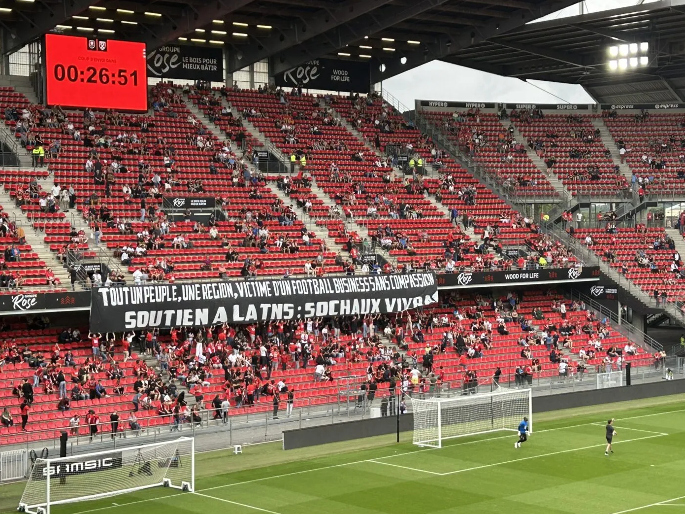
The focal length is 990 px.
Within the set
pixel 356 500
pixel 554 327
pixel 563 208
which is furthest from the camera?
pixel 563 208

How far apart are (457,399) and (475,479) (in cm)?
647

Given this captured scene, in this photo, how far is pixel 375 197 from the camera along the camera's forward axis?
2012 inches

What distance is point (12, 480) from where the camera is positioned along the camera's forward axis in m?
28.2

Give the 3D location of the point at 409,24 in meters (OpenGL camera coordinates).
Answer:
(3.75, 12.88, -54.97)

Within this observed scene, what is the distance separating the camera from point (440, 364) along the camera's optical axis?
142 ft

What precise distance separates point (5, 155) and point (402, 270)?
18.3 metres

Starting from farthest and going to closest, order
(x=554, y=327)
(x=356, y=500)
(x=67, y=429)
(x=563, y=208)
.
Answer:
(x=563, y=208), (x=554, y=327), (x=67, y=429), (x=356, y=500)

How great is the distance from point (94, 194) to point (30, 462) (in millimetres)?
16396

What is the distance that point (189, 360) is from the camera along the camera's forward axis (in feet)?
124

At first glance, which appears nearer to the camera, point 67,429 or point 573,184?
point 67,429

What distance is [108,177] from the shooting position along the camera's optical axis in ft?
143

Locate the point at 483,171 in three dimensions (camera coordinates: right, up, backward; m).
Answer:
(8.27, 5.03, -58.09)

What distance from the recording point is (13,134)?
4462cm

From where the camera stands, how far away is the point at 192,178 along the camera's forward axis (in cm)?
4637

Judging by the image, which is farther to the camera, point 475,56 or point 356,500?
point 475,56

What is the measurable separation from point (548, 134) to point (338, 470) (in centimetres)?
3898

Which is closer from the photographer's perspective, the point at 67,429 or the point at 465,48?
the point at 67,429

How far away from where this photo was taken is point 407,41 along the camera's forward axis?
191 ft

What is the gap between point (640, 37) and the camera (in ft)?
191

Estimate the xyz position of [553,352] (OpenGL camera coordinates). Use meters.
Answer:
(9.77, -4.43, -45.91)

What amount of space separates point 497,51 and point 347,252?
22.3m

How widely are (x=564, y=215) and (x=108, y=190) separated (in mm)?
27078
